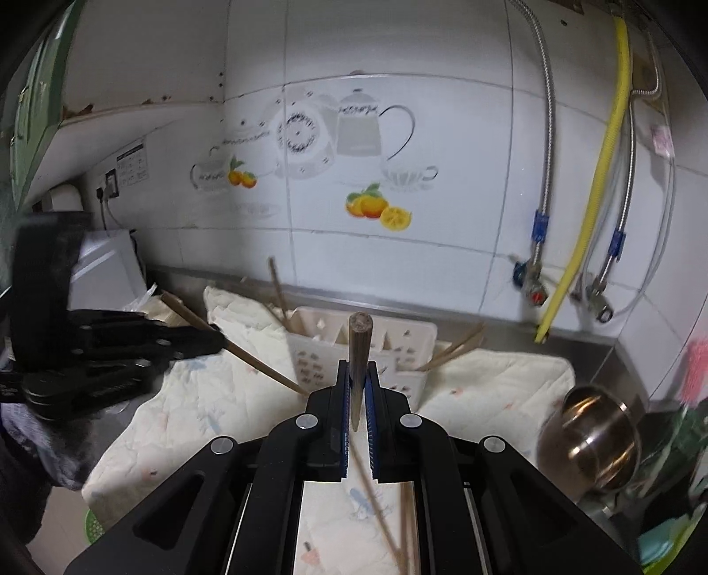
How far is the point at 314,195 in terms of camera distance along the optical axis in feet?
1.315

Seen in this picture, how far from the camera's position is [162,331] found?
0.473ft

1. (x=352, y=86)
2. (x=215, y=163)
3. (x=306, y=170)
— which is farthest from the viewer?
(x=215, y=163)

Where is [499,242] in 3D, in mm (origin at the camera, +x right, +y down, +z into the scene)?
(215, -86, 353)

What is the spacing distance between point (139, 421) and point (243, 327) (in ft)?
0.958

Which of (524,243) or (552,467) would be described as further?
(524,243)

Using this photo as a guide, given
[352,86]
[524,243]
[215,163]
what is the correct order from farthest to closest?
1. [215,163]
2. [524,243]
3. [352,86]

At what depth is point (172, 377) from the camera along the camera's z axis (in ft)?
1.359

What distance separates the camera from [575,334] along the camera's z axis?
365 mm

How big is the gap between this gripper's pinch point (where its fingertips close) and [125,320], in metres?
0.177

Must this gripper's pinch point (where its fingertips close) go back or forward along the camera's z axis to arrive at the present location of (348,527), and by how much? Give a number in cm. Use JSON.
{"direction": "forward", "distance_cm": 11.5}

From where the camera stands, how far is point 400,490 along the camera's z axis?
0.286 m

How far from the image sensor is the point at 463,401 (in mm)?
404

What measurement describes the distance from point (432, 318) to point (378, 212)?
0.611 feet

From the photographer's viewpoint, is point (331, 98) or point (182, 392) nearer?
point (331, 98)

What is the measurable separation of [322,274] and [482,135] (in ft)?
1.123

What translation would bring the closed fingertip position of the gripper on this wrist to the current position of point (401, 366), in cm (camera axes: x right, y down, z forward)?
(7.1, 6.1, 26.8)

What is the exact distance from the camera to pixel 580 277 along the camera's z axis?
12.53 inches

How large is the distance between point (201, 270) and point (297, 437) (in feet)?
2.013

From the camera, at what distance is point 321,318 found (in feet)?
1.267

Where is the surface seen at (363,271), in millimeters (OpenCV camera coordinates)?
(16, -49, 448)

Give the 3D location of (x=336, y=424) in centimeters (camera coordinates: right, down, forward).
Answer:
(-0.5, 3.8, 7.7)

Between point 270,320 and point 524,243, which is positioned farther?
point 270,320

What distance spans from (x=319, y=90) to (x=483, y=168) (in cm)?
25.9

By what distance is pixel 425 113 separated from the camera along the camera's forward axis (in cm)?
29.1

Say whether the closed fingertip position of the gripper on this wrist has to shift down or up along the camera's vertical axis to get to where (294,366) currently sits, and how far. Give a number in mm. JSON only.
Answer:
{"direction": "down", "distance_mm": 58}

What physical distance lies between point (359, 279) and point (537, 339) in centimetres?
32.8
